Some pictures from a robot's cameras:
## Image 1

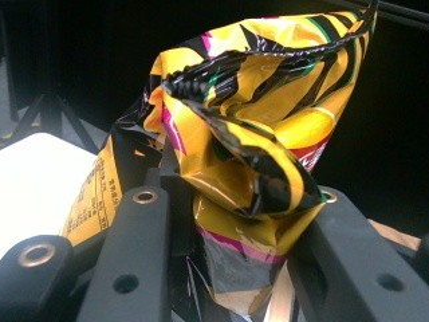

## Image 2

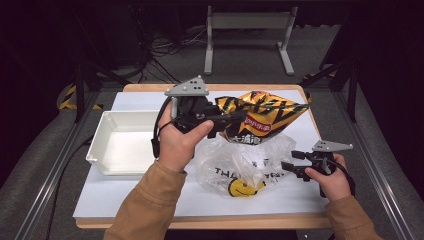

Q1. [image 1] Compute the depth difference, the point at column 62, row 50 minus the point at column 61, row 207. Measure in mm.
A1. 867 mm

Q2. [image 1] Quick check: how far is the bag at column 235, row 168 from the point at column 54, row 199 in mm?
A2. 481 mm

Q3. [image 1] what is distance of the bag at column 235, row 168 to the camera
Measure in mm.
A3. 76 mm

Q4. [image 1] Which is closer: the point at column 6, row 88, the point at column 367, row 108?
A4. the point at column 367, row 108

